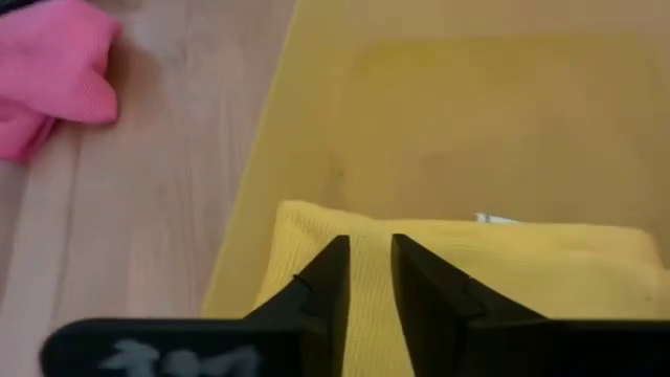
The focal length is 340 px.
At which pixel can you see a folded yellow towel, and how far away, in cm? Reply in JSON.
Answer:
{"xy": [523, 283], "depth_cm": 13.9}

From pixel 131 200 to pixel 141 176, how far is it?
0.018 meters

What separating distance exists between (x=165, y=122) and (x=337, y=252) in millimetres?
213

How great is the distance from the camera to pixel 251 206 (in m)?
0.199

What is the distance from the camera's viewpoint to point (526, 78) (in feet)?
0.618

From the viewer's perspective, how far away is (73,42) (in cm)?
24.9

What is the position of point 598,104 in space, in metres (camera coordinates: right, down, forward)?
(0.134, -0.044, 0.173)

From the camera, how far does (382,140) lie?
0.641 feet

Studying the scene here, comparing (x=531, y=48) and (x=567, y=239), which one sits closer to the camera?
(x=567, y=239)

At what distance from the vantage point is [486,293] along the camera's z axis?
0.066m

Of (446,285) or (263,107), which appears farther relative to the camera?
(263,107)

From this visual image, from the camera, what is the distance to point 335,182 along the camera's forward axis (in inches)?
7.55

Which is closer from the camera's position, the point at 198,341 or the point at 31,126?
the point at 198,341

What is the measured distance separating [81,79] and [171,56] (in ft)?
0.218

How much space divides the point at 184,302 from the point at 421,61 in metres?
0.198

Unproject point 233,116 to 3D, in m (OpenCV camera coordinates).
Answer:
(-0.070, -0.050, 0.232)

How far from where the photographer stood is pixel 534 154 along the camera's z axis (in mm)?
171

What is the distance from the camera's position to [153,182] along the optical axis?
0.226 metres
